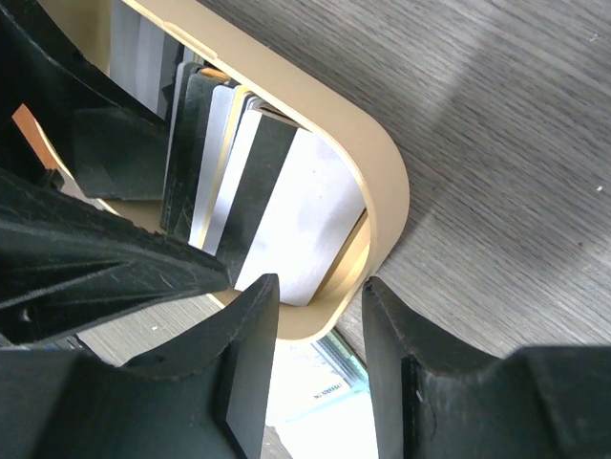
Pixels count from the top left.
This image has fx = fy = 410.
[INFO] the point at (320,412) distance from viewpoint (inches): 9.4
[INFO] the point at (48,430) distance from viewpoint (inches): 1.3
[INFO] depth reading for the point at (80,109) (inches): 6.5
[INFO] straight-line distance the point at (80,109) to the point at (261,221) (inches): 3.2
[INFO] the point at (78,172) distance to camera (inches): 7.3
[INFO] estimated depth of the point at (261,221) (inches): 6.7
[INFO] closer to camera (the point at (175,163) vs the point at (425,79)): point at (425,79)
